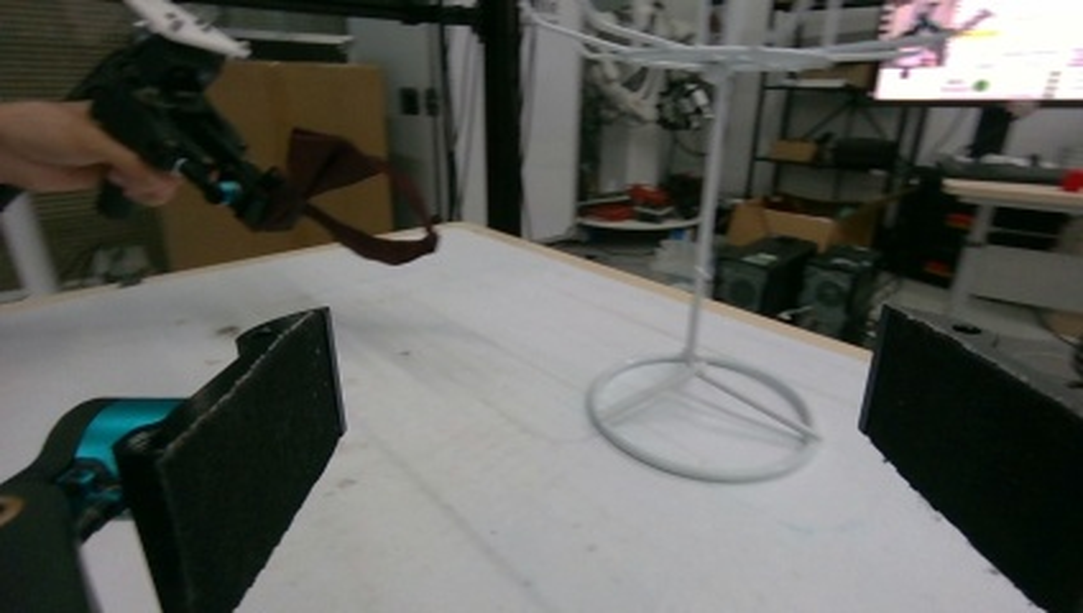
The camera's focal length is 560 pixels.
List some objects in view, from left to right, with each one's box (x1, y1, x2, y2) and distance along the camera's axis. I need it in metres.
white desk: [0, 225, 1032, 613]; 0.291 m
cardboard box: [161, 61, 393, 271]; 1.781 m
white wire rack stand: [521, 0, 955, 483]; 0.344 m
red object: [582, 202, 633, 222]; 3.306 m
red object: [628, 184, 669, 207]; 3.251 m
black speaker box: [715, 238, 817, 317]; 1.644 m
cardboard box: [725, 194, 899, 253]; 2.466 m
metal shelving unit: [746, 74, 927, 197]; 2.756 m
cardboard box: [769, 140, 817, 163]; 3.051 m
black speaker box: [799, 245, 879, 342]; 1.658 m
monitor screen: [874, 0, 1083, 105]; 1.313 m
white desk: [945, 179, 1083, 317]; 1.484 m

